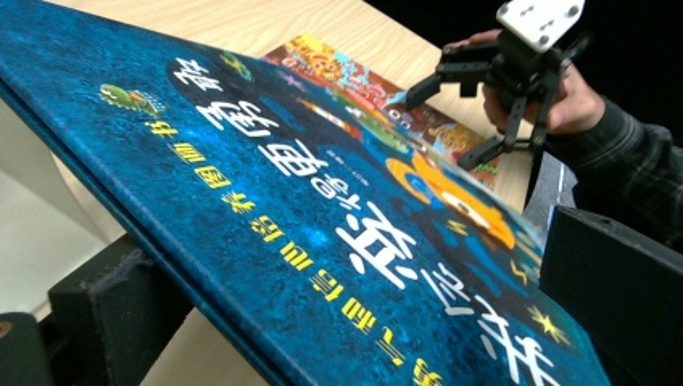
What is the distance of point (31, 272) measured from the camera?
7.61 inches

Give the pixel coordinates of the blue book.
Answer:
(322,200)

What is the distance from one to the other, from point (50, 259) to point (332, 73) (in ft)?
0.920

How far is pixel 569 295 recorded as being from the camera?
8.1cm

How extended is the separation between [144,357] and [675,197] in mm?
474

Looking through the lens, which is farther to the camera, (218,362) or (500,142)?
(500,142)

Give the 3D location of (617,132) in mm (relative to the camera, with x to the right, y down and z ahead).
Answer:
(280, -62, 351)

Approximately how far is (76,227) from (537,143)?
0.345 m

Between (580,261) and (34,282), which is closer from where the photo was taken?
(580,261)

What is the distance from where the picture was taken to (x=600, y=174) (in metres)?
0.379

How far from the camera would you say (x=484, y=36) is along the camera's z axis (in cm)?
34.4

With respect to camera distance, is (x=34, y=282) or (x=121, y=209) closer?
(x=121, y=209)

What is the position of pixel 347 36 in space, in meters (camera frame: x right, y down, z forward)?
(0.008, -0.221, 0.490)

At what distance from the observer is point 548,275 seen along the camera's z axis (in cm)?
8.7

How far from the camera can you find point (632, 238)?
0.071 metres

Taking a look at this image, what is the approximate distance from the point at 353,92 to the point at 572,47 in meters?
0.192

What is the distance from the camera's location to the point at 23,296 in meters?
0.186

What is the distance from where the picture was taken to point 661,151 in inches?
13.85
